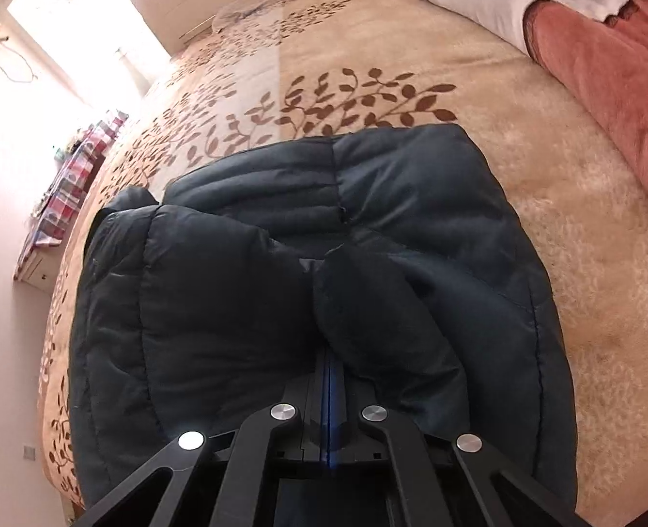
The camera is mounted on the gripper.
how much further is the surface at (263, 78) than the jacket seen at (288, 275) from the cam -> 32.6 centimetres
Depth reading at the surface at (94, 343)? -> 12.4 centimetres
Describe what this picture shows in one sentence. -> A black gripper is positioned over a dark, padded, folded garment lying on a tan bedspread with a brown leaf pattern, with a checked cloth on a piece of furniture in the background.
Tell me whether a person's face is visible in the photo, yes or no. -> No, no face is visible.
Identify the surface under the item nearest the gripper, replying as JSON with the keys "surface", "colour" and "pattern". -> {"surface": "bedspread or blanket", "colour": "tan", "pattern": "brown leaves and branches"}
